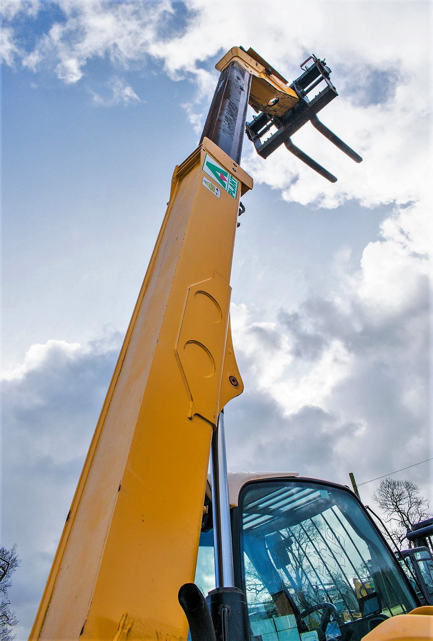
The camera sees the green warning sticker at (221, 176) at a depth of 3195 millimeters.
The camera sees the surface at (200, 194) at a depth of 2943 millimeters.
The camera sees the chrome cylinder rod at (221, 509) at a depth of 2120 millimeters.
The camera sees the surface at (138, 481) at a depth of 1932 millimeters.
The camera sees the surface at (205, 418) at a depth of 2241 millimeters.
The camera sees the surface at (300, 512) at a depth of 3023 millimeters.
